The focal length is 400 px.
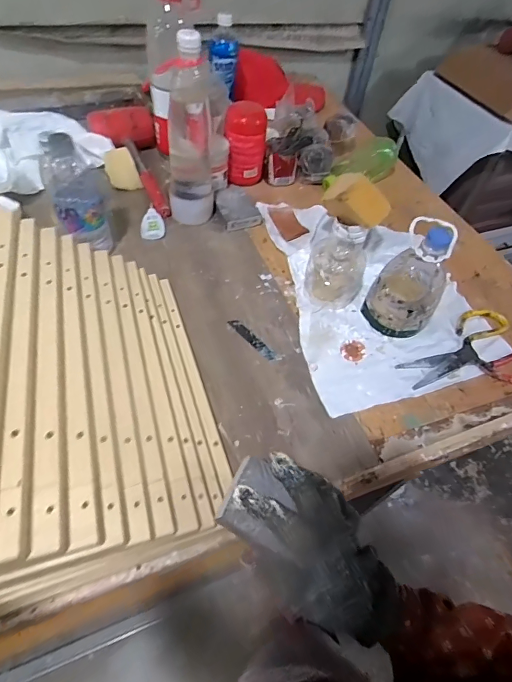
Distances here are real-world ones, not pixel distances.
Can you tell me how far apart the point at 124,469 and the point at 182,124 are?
50.2 centimetres

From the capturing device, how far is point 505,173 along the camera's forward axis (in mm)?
1228

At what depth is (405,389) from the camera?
0.57 meters

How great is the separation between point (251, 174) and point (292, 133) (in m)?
0.15

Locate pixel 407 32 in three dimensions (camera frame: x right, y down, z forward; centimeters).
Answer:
(53.6, -109.6, 141.3)

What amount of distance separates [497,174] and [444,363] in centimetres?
97.2

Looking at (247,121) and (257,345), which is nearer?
(257,345)

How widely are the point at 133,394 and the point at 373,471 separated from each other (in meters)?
0.31

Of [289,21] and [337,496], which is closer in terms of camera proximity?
[337,496]

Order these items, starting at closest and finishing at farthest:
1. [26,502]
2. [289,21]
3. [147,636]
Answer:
[26,502], [147,636], [289,21]

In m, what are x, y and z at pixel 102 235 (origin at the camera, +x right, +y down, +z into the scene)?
(-0.251, -0.174, 0.654)

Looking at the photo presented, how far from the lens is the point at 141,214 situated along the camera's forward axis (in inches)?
29.76

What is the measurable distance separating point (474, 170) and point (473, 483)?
1.02 meters

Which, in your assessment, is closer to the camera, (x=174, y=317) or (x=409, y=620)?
(x=409, y=620)

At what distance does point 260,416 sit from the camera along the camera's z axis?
52.9cm

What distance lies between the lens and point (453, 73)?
1256 millimetres

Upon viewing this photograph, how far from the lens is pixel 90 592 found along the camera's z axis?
39.9cm

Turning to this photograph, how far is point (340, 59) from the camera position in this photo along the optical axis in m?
1.26

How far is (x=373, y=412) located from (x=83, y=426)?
36.9 centimetres

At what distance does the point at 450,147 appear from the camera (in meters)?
1.32

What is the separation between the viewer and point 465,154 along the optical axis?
1.28 metres

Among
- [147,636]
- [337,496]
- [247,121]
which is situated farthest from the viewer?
[147,636]

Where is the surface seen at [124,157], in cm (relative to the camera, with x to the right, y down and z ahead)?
(-25.7, -35.6, 77.5)
